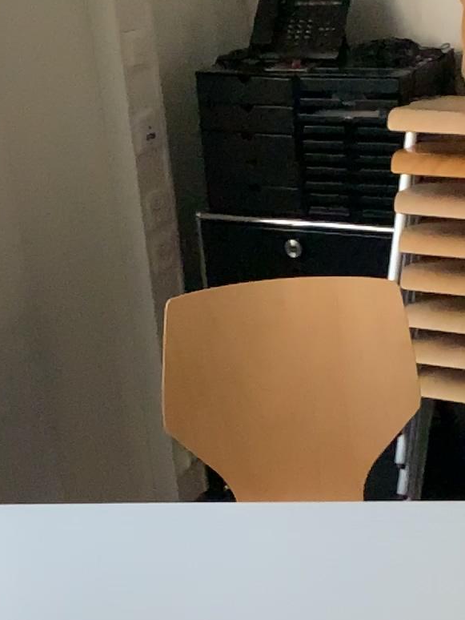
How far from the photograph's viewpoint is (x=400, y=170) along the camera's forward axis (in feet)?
7.85

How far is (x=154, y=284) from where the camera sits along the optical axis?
119 inches

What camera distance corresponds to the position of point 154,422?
10.5 ft

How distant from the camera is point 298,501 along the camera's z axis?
2.18m

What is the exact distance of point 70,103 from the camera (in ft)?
9.04

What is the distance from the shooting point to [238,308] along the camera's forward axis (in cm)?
217

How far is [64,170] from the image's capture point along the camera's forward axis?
9.10 ft
